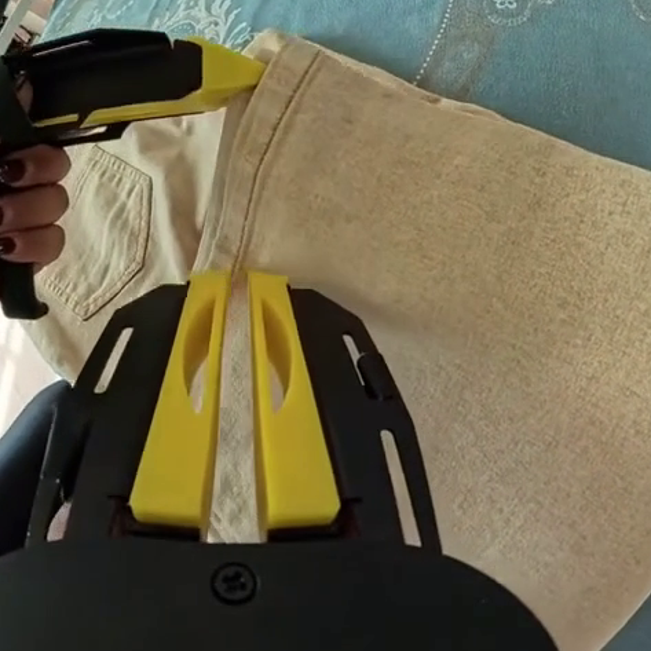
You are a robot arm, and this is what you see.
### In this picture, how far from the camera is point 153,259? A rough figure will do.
25 centimetres.

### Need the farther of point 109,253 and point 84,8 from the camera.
Point 84,8.

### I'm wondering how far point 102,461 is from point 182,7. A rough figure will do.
46 centimetres.

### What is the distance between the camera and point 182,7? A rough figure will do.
31 centimetres.

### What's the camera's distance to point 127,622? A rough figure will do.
4 centimetres.

